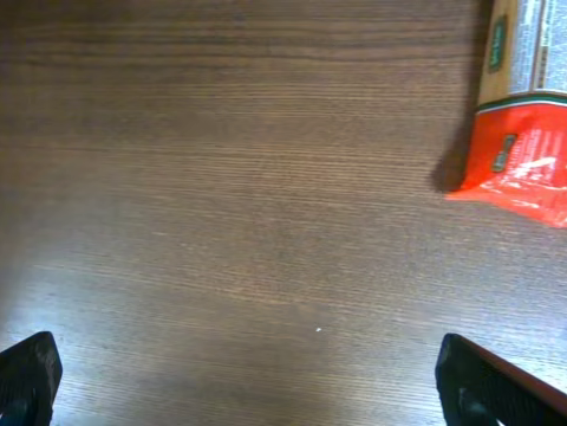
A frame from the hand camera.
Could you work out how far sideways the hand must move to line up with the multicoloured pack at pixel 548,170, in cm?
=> Right 16.8 cm
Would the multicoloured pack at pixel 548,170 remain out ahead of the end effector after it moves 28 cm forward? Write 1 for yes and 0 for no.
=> 0
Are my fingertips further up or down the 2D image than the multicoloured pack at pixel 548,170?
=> Down
